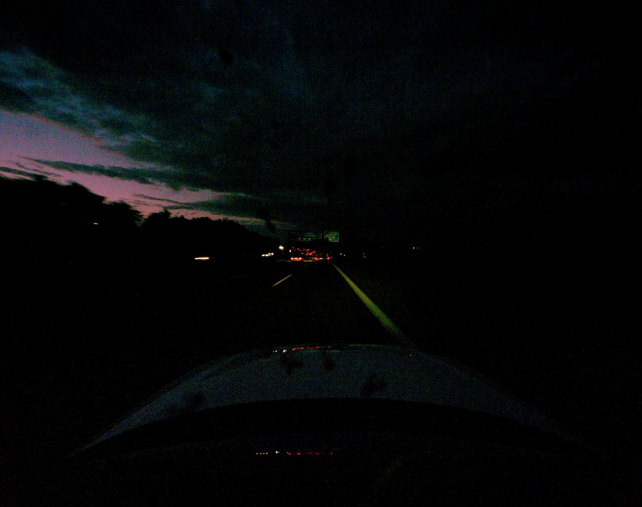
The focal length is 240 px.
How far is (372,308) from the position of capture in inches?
261

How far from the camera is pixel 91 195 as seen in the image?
118 feet

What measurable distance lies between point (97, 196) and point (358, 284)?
1783 inches

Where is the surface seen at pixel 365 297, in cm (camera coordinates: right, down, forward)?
(137, 153, 814)

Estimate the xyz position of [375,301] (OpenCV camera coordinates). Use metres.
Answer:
(1.58, 1.53, 7.56)

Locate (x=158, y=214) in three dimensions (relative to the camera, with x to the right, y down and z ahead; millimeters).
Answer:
(-40217, -8878, 57794)

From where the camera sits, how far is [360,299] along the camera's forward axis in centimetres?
794

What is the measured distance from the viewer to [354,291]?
9.55m

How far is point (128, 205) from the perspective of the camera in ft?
141

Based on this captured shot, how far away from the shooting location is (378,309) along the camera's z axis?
6.48m

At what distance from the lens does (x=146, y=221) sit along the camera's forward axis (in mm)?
56495

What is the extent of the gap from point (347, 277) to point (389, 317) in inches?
373

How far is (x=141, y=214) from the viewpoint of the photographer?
4435 centimetres

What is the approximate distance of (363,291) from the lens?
9.57m
